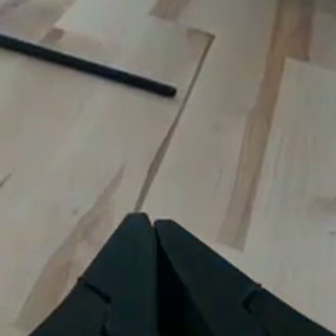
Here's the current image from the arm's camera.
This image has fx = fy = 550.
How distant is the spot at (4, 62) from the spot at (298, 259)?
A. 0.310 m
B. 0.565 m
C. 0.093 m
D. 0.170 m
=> D. 0.170 m
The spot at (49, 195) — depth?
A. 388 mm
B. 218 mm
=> B. 218 mm
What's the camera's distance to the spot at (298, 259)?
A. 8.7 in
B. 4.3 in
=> A. 8.7 in
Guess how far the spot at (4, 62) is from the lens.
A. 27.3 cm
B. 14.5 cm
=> A. 27.3 cm
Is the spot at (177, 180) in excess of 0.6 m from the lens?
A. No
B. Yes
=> A. No
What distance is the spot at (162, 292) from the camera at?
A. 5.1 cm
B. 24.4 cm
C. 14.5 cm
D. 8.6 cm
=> D. 8.6 cm
